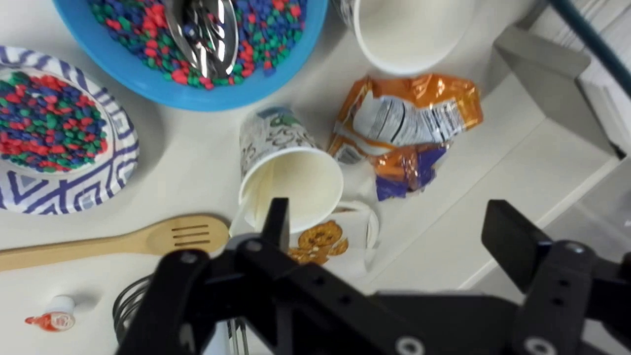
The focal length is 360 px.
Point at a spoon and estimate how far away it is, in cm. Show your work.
Pixel: (225, 40)
Edge pixels: (173, 39), (238, 39)
Apparent size = 238 - 173 = 65 px
True size ~ 4.6 cm
Distance from the camera = focal length * true size / apparent size = 360 * 4.6 / 65 = 25.5 cm
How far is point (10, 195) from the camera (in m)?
0.314
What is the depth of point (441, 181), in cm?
50.6
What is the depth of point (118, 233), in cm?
40.3
